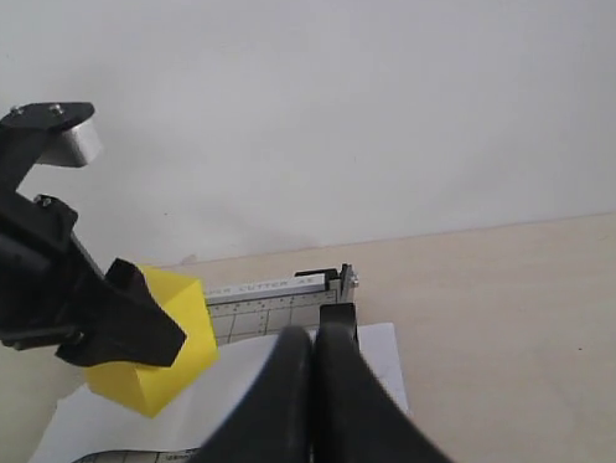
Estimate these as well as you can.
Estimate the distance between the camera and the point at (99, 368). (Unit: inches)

15.1 inches

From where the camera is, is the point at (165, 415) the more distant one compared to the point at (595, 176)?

no

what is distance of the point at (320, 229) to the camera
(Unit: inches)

27.6 inches

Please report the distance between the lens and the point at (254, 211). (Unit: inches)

27.5 inches

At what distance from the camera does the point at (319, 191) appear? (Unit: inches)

26.7 inches

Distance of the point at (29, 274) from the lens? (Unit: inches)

12.1 inches

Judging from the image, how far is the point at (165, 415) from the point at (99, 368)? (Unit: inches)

3.2 inches

